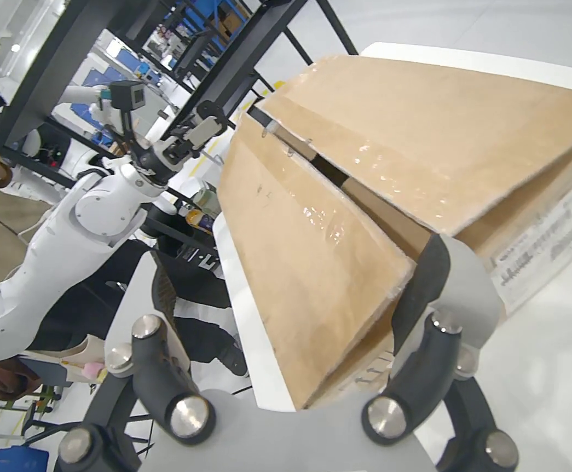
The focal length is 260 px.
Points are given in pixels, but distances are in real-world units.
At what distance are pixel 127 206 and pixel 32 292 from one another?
0.22m

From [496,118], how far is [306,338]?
174 mm

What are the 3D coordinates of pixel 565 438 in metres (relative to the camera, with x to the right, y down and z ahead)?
(0.211, 0.155, 0.174)

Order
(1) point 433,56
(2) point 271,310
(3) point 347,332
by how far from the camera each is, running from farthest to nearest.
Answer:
(1) point 433,56, (2) point 271,310, (3) point 347,332

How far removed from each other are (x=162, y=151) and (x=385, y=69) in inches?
12.35

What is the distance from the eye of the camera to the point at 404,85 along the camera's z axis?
0.660 ft

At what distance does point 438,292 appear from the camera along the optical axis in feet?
0.25

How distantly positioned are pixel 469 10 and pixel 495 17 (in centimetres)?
20.7

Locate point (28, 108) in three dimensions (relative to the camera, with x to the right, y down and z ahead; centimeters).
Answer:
(-58.3, -28.5, 58.1)

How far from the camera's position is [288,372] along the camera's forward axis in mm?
177

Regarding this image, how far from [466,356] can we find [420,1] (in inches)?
92.84

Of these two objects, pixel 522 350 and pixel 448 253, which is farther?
pixel 522 350

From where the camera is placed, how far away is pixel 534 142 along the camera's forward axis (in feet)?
0.38

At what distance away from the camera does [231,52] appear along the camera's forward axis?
2.663 ft

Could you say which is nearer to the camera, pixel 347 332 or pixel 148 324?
pixel 148 324

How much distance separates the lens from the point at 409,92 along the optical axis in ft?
0.64

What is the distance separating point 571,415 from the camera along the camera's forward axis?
0.581 ft

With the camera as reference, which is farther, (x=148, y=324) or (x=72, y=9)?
(x=72, y=9)

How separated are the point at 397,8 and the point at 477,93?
2311 millimetres

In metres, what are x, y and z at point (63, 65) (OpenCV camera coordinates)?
(-0.543, -0.409, 0.618)

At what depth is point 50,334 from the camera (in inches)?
26.31

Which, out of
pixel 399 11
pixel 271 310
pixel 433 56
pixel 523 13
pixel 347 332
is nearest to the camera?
pixel 347 332

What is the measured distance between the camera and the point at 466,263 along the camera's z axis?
80 millimetres
